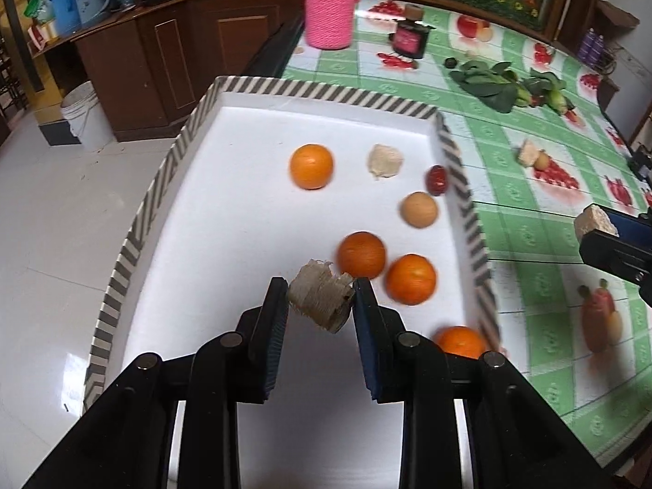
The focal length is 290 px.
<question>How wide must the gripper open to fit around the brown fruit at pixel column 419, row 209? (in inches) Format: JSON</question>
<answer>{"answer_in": 1.1}</answer>
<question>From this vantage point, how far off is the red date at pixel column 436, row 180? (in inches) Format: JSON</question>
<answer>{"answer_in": 8.8}</answer>
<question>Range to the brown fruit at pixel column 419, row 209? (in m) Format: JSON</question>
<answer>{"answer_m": 0.196}</answer>
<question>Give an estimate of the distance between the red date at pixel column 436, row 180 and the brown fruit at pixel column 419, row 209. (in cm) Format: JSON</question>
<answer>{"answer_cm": 4.5}</answer>
